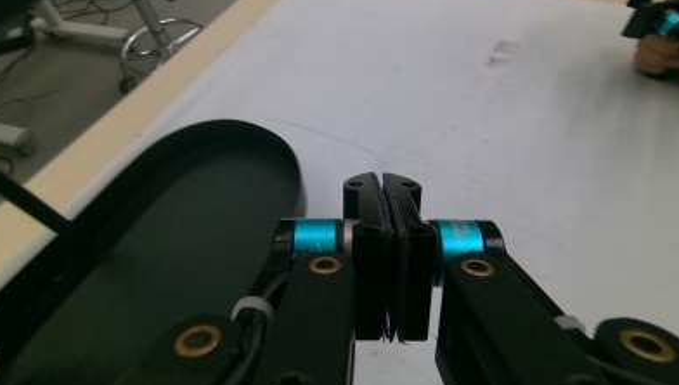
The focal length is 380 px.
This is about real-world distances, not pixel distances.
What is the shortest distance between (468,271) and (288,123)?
1.031ft

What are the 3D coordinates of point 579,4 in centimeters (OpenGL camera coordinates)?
(28.6, 22.4, -43.9)

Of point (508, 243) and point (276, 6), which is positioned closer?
point (508, 243)

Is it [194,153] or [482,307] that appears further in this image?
[194,153]

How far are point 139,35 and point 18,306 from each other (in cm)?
139.8

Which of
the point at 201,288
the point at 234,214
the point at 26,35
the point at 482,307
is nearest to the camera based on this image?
the point at 482,307

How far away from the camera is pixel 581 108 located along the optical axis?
34.8 centimetres

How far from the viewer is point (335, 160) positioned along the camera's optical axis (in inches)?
13.23

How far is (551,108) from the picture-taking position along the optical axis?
1.151 ft

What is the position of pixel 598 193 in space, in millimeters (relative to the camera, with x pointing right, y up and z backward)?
(207, -1, -296)

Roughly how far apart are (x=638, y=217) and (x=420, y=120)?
0.620 ft

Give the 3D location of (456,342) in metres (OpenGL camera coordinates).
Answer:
(0.022, -0.028, -0.070)

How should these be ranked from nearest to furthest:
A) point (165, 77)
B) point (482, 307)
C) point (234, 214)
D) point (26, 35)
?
point (482, 307)
point (234, 214)
point (165, 77)
point (26, 35)

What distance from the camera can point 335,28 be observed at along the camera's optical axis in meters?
0.449

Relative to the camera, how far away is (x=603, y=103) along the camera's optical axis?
13.76 inches

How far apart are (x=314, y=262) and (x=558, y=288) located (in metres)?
0.247

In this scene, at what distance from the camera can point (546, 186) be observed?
303 mm

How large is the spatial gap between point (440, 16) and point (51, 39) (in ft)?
6.276

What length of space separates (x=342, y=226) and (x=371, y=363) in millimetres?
184

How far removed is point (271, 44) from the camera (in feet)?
1.445

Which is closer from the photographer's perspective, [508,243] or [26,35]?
[508,243]

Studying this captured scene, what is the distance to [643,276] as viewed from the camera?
0.843ft

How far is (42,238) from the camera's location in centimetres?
32.1
